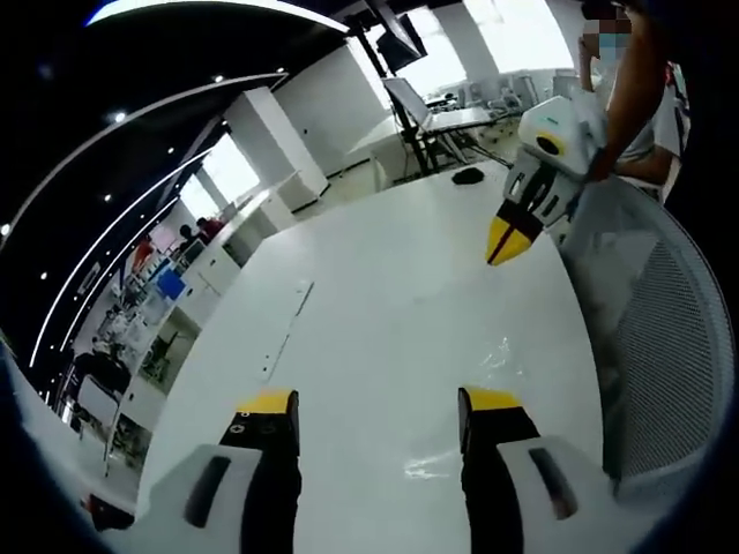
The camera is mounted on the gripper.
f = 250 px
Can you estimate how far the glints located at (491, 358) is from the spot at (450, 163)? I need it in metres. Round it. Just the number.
2.3
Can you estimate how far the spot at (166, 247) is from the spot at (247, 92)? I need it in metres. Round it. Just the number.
4.4
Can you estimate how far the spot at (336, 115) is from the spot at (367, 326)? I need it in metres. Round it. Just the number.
4.7
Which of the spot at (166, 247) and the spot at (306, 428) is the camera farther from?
spot at (166, 247)
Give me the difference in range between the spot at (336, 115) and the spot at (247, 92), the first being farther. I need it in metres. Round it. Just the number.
1.0
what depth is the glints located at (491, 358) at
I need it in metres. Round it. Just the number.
0.3
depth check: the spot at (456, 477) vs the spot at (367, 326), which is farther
spot at (367, 326)
